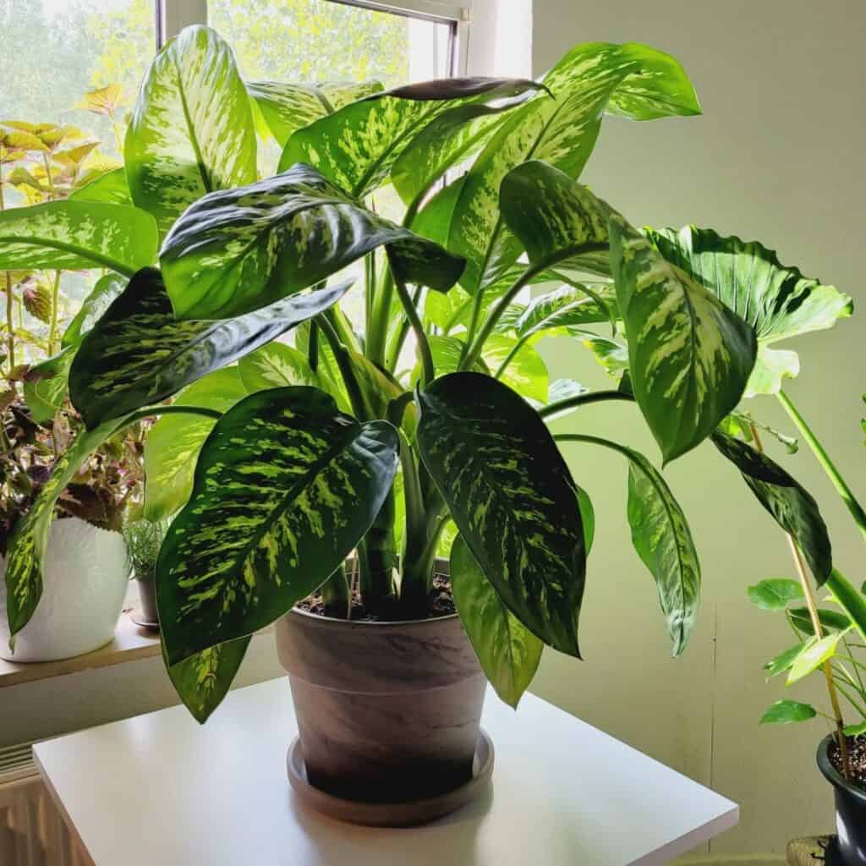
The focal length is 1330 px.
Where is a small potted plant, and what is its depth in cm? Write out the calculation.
Pixel: (145, 565)
Edge pixels: (143, 517), (147, 627)
Size in the image = √((147 − 143)² + (627 − 517)²) = 110 px
Physical size ≈ 14.7 cm
Depth = focal length × physical size ÷ size in the image = 1330 × 14.7 ÷ 110 = 177.7 cm
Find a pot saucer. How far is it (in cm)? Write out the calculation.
Pixel: (391, 809)
Edge pixels: (301, 797), (483, 787)
Size in the image = √((483 − 301)² + (797 − 787)²) = 182 px
Physical size ≈ 17.7 cm
Depth = focal length × physical size ÷ size in the image = 1330 × 17.7 ÷ 182 = 129.3 cm
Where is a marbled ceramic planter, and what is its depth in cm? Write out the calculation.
Pixel: (384, 704)
Edge pixels: (276, 633), (472, 763)
Size in the image = √((472 − 276)² + (763 − 633)²) = 235 px
Physical size ≈ 22.1 cm
Depth = focal length × physical size ÷ size in the image = 1330 × 22.1 ÷ 235 = 125.1 cm
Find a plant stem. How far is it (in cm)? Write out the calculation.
Pixel: (819, 634)
Edge pixels: (754, 424), (851, 777)
Size in the image = √((851 − 754)² + (777 − 424)²) = 366 px
Physical size ≈ 47.3 cm
Depth = focal length × physical size ÷ size in the image = 1330 × 47.3 ÷ 366 = 171.9 cm
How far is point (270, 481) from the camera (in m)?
1.051
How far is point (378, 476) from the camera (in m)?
1.071
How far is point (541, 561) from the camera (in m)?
1.011
